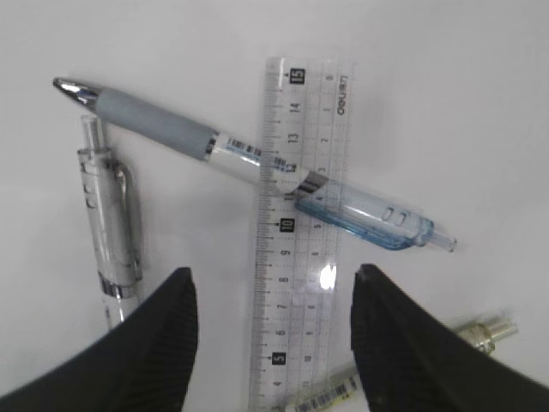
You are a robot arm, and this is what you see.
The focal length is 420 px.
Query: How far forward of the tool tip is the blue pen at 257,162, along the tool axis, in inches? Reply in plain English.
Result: Looking down the gripper's axis, the fingertips are behind the blue pen at 257,162 by 1.5 in.
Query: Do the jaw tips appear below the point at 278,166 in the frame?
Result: Yes.
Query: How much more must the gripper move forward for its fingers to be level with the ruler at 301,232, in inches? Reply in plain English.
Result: The forward offset of the ruler at 301,232 from the gripper's fingertips along the approach axis is 1.4 in.
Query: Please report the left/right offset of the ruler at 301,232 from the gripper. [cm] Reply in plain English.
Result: With respect to the gripper tips, the lateral displacement of the ruler at 301,232 is 1.2 cm to the right.
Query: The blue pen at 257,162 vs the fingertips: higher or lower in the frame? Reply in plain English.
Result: In the frame, the blue pen at 257,162 appears higher than the fingertips.
